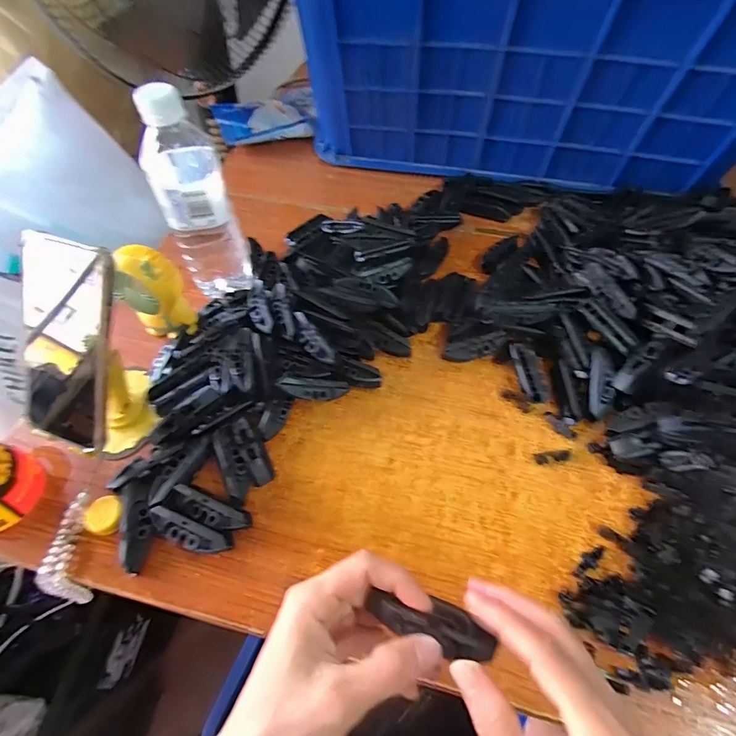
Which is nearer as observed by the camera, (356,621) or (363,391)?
(356,621)

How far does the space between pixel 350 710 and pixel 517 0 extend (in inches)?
23.75

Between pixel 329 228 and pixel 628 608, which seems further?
pixel 329 228

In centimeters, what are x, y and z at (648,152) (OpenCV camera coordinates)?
(36.2, -27.9, 54.0)

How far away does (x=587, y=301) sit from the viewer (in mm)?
429

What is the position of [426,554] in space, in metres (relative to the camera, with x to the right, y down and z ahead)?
(0.048, 0.153, 0.343)

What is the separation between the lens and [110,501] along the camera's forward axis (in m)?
0.352

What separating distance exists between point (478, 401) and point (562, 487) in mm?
108

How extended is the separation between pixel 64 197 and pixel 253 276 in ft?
2.082

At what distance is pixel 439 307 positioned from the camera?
0.467 meters

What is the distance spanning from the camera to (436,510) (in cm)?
36.0

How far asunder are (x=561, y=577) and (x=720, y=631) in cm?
10.4

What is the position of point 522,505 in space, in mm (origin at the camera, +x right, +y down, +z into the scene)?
(134, 119, 362)

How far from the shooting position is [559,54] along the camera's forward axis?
461 millimetres

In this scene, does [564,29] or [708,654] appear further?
[564,29]

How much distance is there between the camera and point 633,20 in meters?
0.416

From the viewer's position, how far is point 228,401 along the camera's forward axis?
1.287 feet

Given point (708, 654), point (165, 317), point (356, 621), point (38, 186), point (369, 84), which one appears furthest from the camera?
point (38, 186)

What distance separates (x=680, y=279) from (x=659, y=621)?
0.321m

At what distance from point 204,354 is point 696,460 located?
45.5 centimetres

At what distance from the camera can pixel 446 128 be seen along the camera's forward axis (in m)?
0.580

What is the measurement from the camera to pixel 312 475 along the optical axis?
37.7 cm

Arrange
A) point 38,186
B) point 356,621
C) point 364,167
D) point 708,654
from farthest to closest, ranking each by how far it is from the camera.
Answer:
point 38,186 > point 364,167 > point 708,654 > point 356,621
